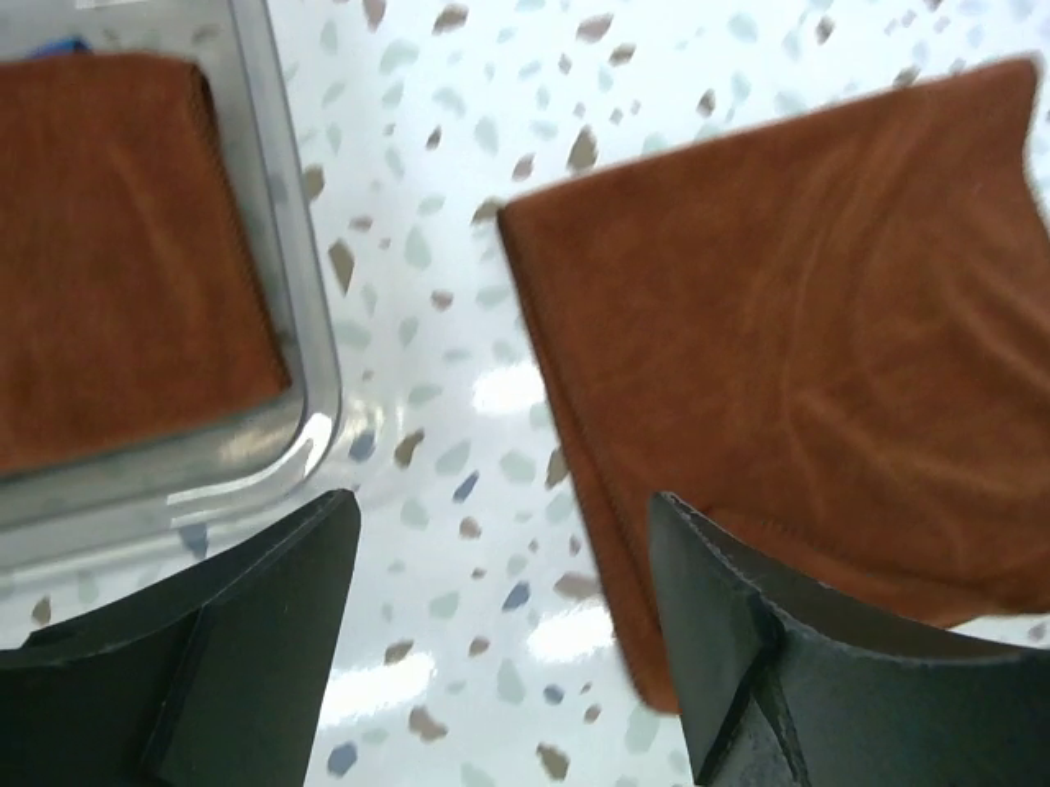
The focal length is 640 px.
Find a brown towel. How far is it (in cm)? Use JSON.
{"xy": [136, 336], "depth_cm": 27.9}
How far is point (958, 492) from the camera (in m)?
0.32
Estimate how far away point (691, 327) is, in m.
0.32
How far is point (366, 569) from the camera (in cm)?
30.4
